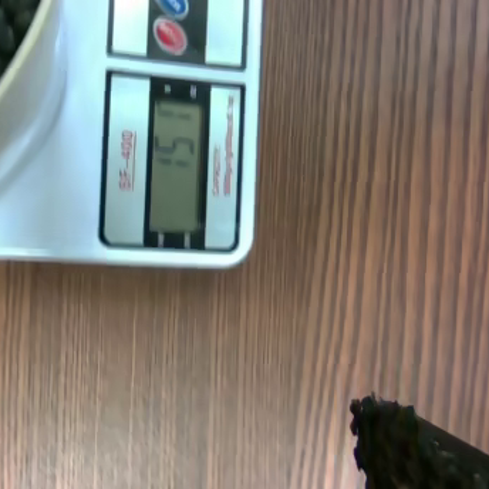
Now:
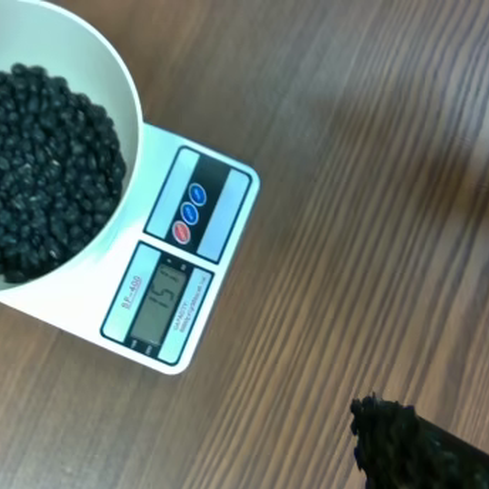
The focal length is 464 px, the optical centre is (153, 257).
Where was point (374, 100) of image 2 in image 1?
out of view
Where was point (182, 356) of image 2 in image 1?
[240, 231]
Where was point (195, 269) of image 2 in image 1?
[213, 89]
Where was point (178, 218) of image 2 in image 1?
[156, 12]
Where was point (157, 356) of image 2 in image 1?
[203, 245]
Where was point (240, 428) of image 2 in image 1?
[350, 305]
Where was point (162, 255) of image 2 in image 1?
[153, 83]
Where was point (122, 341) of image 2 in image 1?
[142, 243]
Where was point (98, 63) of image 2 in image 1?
out of view
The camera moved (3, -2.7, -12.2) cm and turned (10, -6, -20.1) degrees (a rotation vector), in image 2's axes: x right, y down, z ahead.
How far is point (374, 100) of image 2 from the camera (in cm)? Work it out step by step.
In image 1: out of view, so can't triangulate
Estimated depth ≈ 34.3 cm
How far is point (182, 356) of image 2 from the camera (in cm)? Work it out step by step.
In image 1: (240, 231)
Lens distortion: small
Corrected for the turn = (240, 231) rotated by (-10, 6, 20.1) degrees = (281, 353)
Shift in x = 281 − 182 = 99 px
Pixels from centre = 281 − 153 = 128 px
Depth = (focal length × move right − pixels from centre × move ahead) / shift = (464 × 3 − 128 × (-12.2)) / 99 = (1392 − (-1561.6)) / 99 = 2953.6 / 99 = 29.8 cm
